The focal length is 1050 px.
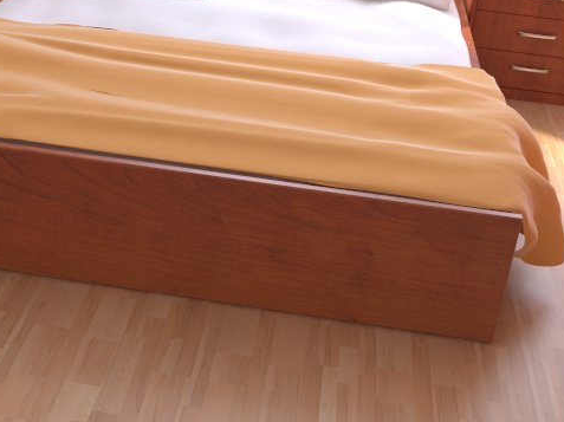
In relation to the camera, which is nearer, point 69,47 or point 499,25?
point 69,47

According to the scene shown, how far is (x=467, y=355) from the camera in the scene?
2173 mm

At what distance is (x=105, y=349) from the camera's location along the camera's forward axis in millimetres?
2037

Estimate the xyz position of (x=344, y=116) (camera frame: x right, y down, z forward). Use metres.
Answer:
(0.14, -0.21, 2.37)

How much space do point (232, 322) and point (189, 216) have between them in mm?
237

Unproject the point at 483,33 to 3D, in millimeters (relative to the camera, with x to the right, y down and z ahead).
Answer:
(657, -582, 3483)

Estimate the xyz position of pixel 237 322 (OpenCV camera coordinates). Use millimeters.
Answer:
(-94, 230, 2177)

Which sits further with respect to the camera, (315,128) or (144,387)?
(315,128)

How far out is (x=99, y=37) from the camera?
2.65 m

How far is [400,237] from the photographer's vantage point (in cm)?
213

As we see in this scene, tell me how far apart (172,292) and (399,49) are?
1.10 meters

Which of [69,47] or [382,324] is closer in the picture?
[382,324]

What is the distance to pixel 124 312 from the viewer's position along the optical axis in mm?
2158

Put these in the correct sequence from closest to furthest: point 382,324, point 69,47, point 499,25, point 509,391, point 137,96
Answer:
point 509,391 → point 382,324 → point 137,96 → point 69,47 → point 499,25

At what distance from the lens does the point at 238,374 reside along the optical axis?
2019 mm

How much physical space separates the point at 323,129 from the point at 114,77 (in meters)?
0.51

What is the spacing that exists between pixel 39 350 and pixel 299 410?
1.69 feet

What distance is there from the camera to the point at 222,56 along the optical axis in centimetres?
262

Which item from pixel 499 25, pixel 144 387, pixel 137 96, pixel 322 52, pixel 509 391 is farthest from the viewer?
pixel 499 25

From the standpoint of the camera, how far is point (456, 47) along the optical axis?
2984mm

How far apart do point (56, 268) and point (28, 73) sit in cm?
50

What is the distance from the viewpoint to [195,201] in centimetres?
213

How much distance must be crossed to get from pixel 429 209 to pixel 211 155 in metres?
0.46
